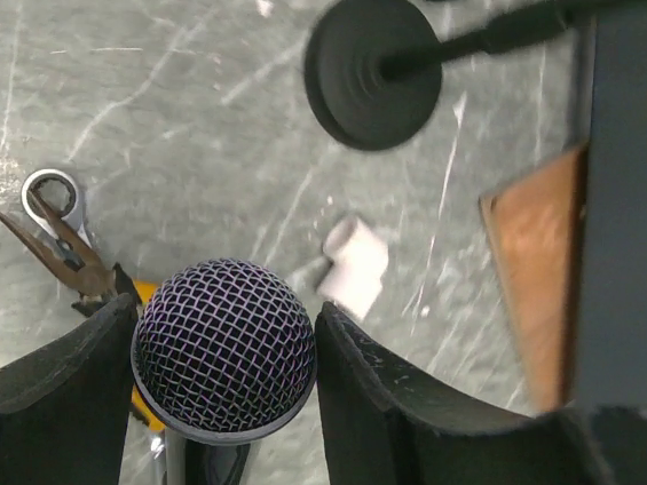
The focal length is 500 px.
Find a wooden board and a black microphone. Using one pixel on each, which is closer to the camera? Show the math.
Wooden board: pixel (533, 212), depth ≈ 41.2 cm
Black microphone: pixel (222, 347), depth ≈ 11.9 cm
Comparison: 11.9 < 41.2
Answer: black microphone
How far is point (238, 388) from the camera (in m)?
0.12
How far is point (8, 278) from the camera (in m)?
0.28
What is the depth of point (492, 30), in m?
0.24
